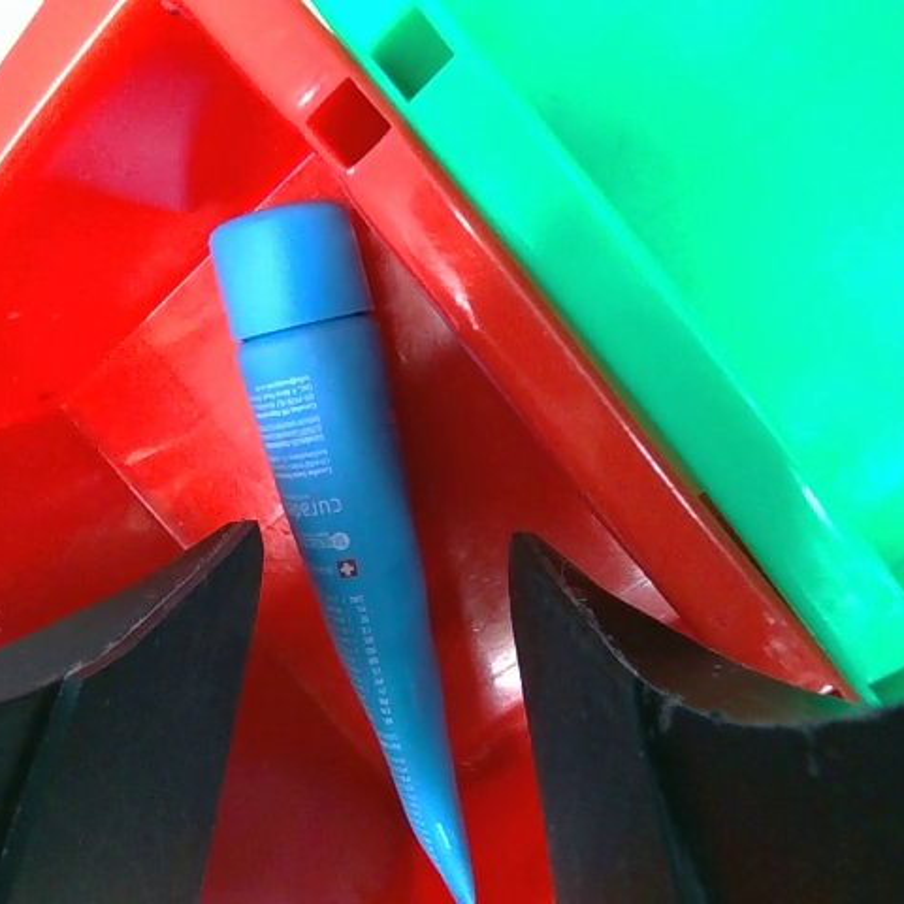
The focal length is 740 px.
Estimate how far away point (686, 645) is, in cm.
8.8
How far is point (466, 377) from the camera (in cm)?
15.9
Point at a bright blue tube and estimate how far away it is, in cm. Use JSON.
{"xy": [287, 262], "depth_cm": 13.7}
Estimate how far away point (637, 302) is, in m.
0.079
